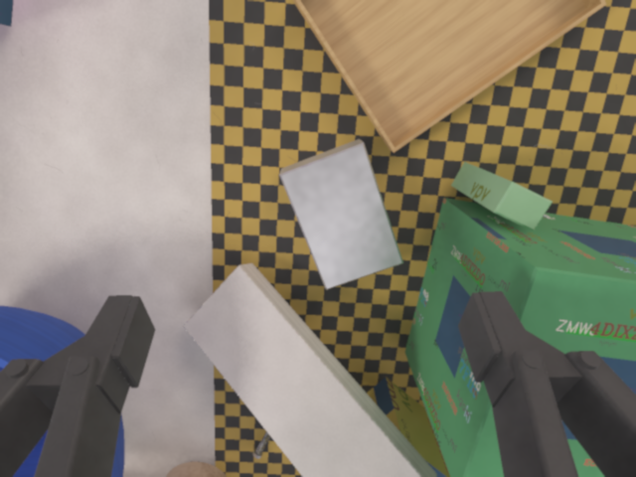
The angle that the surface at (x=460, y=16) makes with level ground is 0°.
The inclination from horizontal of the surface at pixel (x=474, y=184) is 90°.
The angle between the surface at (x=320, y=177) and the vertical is 90°.
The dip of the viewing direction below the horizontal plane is 71°.
